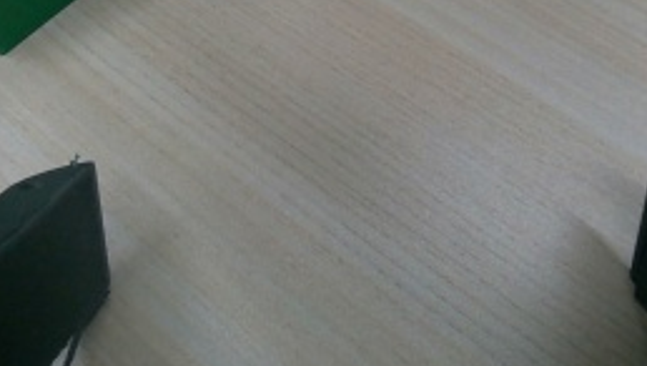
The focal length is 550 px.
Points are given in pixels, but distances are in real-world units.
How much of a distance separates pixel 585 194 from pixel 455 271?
3.1 cm

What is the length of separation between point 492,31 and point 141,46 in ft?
0.26

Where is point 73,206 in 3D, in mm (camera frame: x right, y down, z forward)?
(-33, 3, 73)

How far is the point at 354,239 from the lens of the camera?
0.332ft

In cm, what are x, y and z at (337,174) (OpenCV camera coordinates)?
(0.3, -0.2, 10.6)

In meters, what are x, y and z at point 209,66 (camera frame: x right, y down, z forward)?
(-0.025, -0.025, 0.116)

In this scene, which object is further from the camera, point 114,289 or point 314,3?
point 314,3

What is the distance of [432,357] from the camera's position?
0.307 feet

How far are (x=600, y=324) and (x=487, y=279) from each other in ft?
0.07

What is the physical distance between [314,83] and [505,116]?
40 mm

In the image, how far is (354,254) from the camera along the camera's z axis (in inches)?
3.95

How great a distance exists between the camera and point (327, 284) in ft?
0.32

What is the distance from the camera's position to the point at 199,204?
0.10m

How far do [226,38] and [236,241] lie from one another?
0.05m

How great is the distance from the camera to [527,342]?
0.09 metres

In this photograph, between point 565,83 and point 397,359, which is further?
point 565,83

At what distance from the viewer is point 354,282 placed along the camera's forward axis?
0.10 meters

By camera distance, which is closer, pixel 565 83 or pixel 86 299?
pixel 86 299

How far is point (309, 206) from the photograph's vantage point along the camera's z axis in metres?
0.10

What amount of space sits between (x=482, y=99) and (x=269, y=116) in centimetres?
4.5

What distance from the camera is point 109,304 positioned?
0.10 metres
